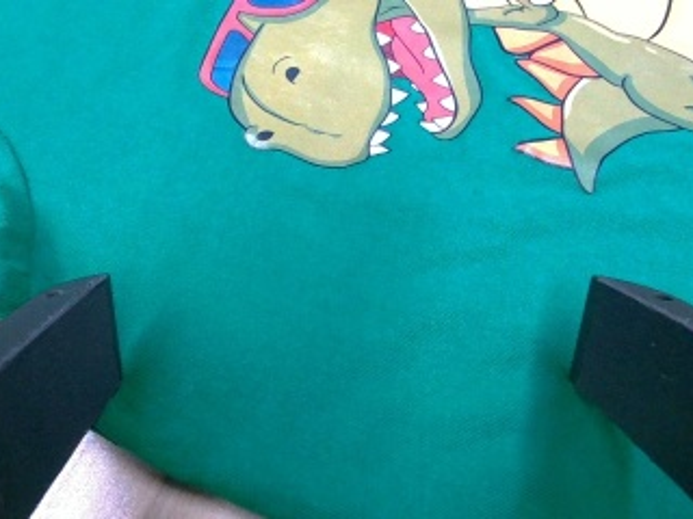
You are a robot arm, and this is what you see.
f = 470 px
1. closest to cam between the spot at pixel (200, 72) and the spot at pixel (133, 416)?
the spot at pixel (133, 416)
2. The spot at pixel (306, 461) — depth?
about 87 millimetres
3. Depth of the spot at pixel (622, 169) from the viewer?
about 126 millimetres
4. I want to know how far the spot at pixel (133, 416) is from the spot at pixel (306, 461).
about 33 millimetres
